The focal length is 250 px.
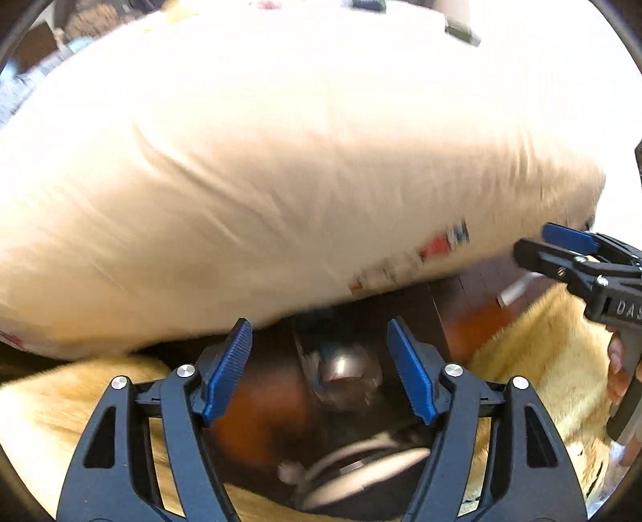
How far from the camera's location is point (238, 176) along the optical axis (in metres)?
0.098

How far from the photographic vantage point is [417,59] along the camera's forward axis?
3.98 inches

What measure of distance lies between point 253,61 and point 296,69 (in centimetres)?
2.1

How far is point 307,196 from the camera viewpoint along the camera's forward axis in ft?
0.377

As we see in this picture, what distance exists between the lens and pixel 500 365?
238mm

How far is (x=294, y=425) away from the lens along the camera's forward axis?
37.9 centimetres

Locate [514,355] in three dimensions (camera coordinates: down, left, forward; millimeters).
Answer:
(120, -241, 221)

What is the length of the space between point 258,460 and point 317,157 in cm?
49.9

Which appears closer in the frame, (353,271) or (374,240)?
(374,240)

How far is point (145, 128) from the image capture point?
7.6 centimetres

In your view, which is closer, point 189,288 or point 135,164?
point 135,164

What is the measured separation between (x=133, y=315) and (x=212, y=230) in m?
0.105

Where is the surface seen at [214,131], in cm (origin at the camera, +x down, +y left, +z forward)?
(-5.3, 4.4, 8.6)

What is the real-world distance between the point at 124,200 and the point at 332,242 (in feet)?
0.382

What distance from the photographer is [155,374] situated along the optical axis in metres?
0.252

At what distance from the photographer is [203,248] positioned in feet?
0.379

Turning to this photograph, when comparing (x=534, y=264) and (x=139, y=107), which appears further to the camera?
(x=534, y=264)

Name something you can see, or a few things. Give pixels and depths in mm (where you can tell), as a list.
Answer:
- yellow fluffy rug [533,349]
- tin [341,371]
- dark bin [372,406]: 397 mm
